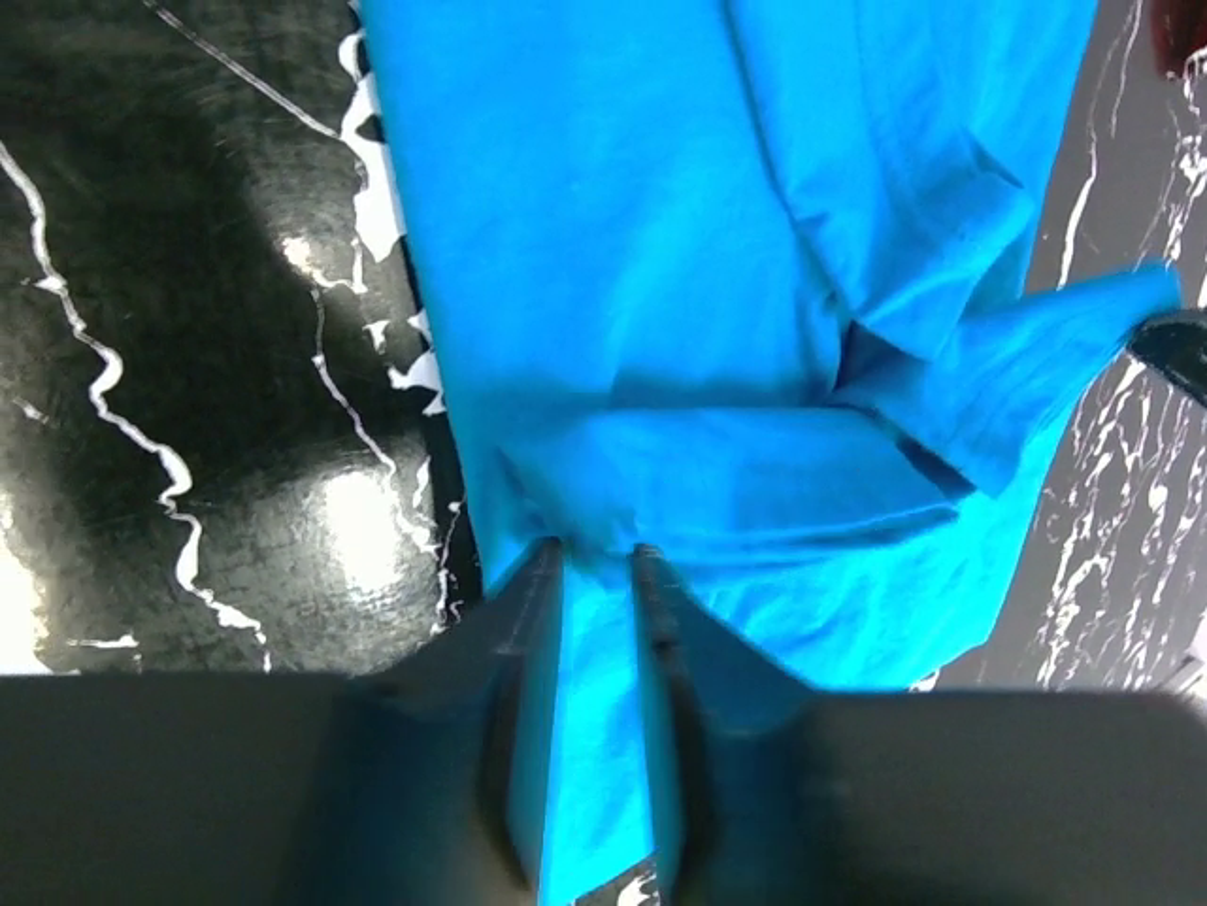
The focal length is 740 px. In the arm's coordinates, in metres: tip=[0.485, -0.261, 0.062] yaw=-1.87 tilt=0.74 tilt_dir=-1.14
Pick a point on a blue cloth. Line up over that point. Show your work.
Blue cloth: at (723, 236)
Spot straight below the gripper: (545, 515)
Error right in the picture ≈ 0.058 m
Error up in the picture ≈ 0.057 m
Picture right, in the arm's axes = (cos(yaw), sin(yaw)) = (cos(-1.87), sin(-1.87)) = (-0.295, -0.956)
Picture up, in the arm's axes = (-sin(yaw), cos(yaw)) = (0.956, -0.295)
Move = error right * picture right + error up * picture up = 0.058 * (-0.295, -0.956) + 0.057 * (0.956, -0.295) = (0.037, -0.072) m
Target = tip + move = (0.485, -0.261) + (0.037, -0.072) = (0.522, -0.333) m
Length of the move = sqrt(0.037^2 + (-0.072)^2) = 0.081 m
Lined up before moving (within 0.02 m)? 0.081 >= 0.02, so no
